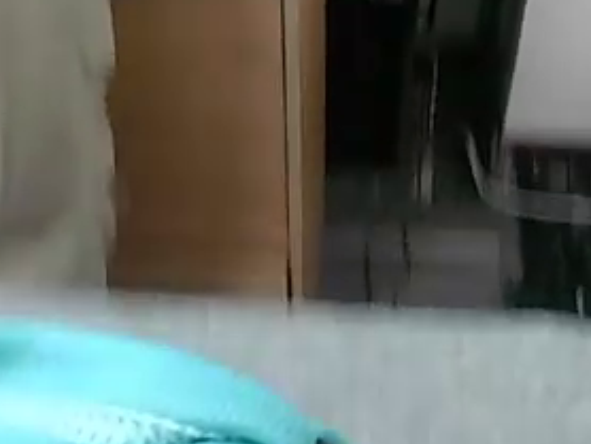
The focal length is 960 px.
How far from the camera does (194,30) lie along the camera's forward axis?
92.8 cm

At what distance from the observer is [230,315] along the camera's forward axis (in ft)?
1.36

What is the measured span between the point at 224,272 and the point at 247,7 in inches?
13.37

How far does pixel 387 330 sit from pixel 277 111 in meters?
0.60

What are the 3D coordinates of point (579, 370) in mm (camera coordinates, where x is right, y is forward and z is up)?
(112, 371, -59)

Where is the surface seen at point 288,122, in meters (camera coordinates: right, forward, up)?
(-0.007, 0.983, 0.100)

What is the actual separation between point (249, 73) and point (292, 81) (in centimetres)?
4.2

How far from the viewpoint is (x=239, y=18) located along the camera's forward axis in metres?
0.91

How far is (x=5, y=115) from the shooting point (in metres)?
0.72

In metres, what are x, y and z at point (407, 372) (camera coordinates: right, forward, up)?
(0.044, 0.380, -0.060)

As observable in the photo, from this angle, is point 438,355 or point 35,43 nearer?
point 438,355

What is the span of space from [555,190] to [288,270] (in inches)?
18.29

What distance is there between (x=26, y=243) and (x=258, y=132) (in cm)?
28.0

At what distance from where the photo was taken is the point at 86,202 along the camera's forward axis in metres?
0.84

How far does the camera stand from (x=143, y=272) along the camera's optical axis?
114.0cm

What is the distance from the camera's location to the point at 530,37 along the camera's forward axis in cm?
126.6

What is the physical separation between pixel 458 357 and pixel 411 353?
0.062 feet

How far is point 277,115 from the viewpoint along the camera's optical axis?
0.98 m

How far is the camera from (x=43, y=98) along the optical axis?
74.7 centimetres
